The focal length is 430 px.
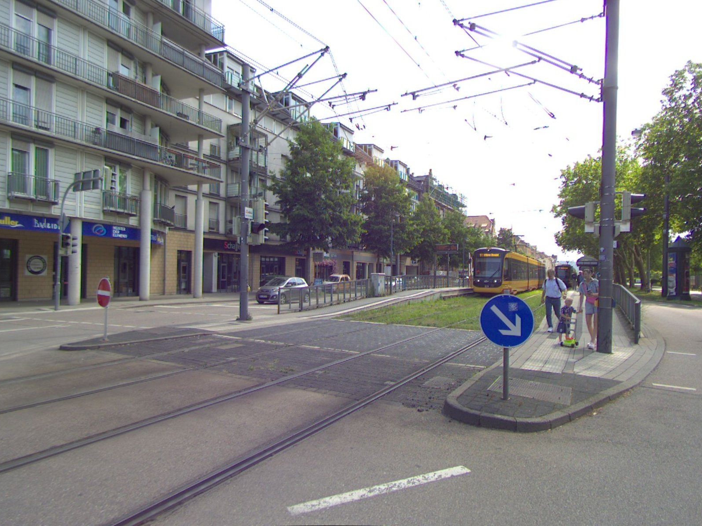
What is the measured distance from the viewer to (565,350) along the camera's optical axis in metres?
9.03

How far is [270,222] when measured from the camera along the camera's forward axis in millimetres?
34846

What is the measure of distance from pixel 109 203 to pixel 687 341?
22908 millimetres

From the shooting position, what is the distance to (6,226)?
1724 cm

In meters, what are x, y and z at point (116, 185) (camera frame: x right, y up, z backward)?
(-12.02, 3.82, -21.70)

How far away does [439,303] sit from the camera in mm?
21251

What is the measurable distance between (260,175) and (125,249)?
14.3 metres

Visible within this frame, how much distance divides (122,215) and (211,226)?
1088cm

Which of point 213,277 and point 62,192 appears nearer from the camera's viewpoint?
point 62,192

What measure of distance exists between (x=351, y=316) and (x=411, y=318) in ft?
6.81

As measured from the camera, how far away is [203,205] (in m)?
31.6

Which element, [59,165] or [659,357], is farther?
[59,165]

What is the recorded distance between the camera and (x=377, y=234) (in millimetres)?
49419

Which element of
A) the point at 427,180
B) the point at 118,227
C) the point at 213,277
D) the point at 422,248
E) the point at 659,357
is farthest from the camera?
the point at 427,180

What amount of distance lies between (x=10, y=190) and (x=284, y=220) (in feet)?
81.5

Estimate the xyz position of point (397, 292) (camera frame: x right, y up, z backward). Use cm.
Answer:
(266, -161, -2484)

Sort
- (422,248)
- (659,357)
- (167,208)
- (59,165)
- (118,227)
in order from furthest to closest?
1. (422,248)
2. (167,208)
3. (118,227)
4. (59,165)
5. (659,357)

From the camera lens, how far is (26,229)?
705 inches

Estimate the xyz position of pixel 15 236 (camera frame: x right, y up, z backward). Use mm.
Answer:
(-16492, 1256, -20587)

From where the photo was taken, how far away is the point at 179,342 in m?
9.24

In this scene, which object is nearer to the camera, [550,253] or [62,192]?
[550,253]

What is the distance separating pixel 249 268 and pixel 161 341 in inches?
1064

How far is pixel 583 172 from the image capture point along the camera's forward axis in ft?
190
